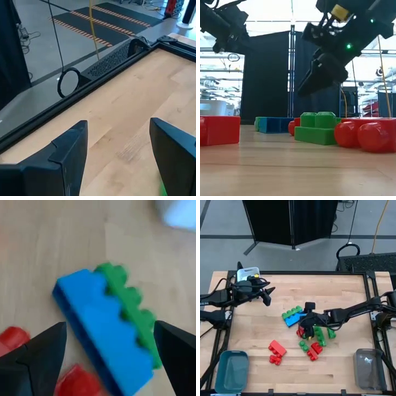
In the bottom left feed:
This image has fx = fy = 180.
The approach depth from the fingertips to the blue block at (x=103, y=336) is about 4.6 cm.
